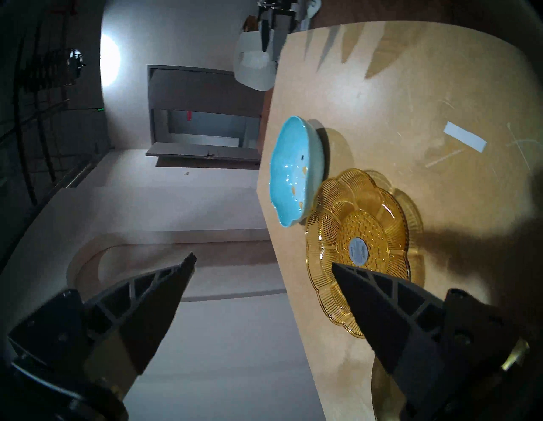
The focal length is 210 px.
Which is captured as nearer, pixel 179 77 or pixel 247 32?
pixel 247 32

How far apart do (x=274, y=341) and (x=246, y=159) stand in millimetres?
3097

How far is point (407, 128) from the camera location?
0.699 ft

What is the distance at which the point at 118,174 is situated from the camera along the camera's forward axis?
3.055 meters

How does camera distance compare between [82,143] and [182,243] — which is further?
[82,143]

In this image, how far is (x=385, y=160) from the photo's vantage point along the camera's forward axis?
0.248 m

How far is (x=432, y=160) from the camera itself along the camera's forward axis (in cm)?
18.6

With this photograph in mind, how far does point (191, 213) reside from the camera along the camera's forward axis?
228.2cm

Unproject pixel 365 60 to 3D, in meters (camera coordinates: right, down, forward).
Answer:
(0.145, -0.218, 0.269)

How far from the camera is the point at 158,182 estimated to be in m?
3.040

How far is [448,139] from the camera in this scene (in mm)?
166

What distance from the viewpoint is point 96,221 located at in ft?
6.316

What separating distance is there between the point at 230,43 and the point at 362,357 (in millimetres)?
4129

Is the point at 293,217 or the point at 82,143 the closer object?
the point at 293,217

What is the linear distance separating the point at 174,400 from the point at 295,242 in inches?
55.14

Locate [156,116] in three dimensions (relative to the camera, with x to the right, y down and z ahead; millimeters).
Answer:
(-2708, -2255, 4741)

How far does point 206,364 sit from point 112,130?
4382 mm

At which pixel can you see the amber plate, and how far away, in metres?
(364, 246), 0.277 metres
